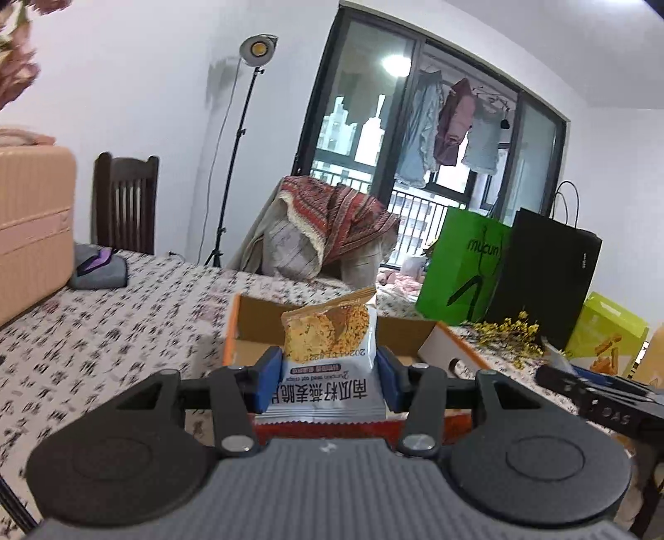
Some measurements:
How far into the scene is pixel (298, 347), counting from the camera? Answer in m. about 0.14m
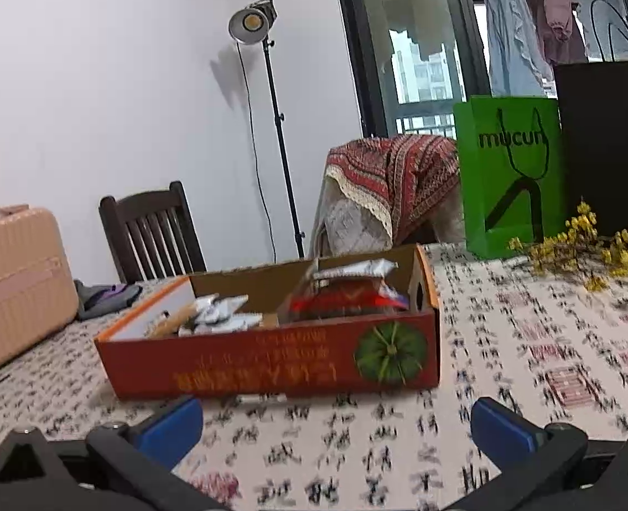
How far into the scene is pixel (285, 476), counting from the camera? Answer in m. about 0.25m
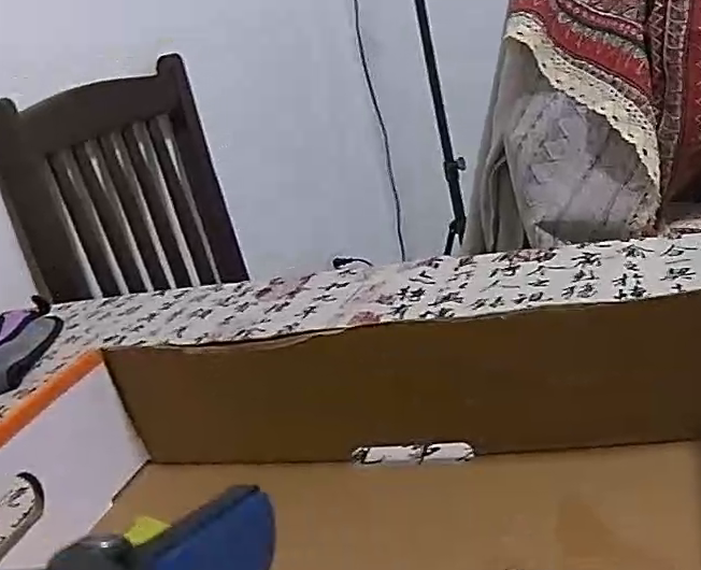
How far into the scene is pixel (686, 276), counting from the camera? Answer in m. about 0.49m
